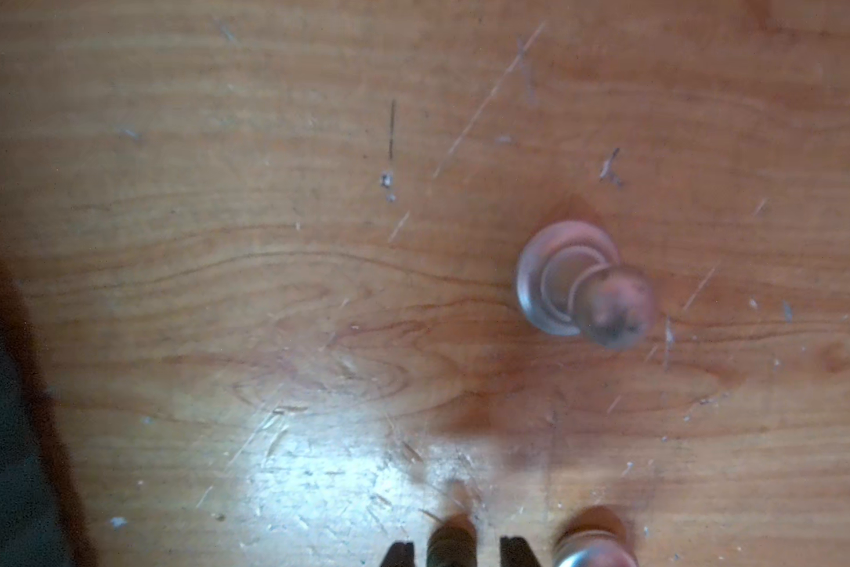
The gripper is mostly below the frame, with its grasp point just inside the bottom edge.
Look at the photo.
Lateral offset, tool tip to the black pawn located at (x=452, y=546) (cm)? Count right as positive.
-0.2
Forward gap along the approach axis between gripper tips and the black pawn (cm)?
1.4
